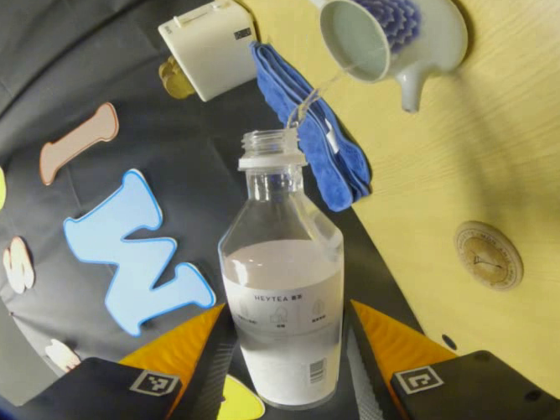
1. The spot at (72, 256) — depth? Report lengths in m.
0.537 m
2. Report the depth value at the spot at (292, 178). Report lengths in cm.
11.6 cm
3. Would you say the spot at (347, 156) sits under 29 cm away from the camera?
no
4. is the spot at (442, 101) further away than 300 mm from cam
no
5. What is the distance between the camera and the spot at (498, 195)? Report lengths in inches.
6.5 in
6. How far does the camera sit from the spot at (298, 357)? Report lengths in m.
0.113 m
